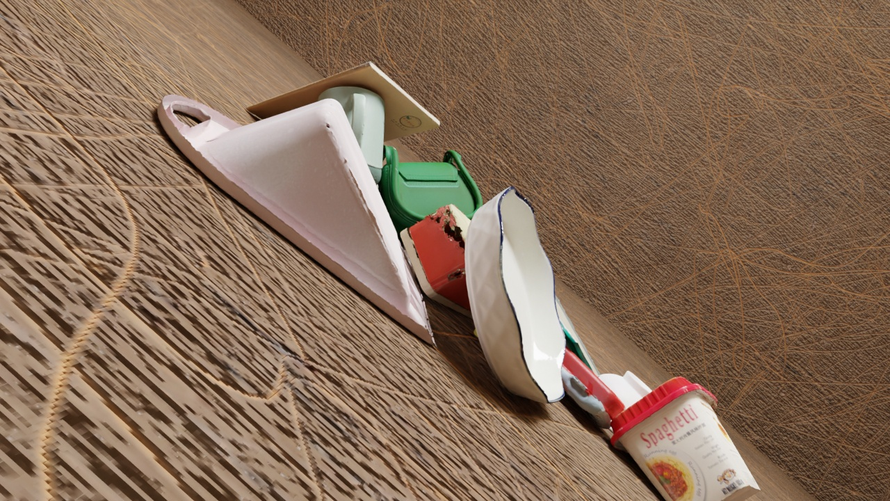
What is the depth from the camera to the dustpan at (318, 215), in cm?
59.2
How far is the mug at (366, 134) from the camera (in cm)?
75.0
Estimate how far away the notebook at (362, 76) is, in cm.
82.6
